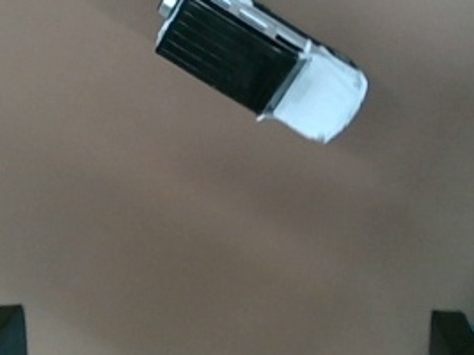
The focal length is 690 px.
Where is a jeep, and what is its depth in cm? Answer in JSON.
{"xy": [258, 57], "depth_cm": 37.5}
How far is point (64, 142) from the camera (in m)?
0.461
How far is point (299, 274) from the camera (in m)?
0.473
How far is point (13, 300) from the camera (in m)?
0.496
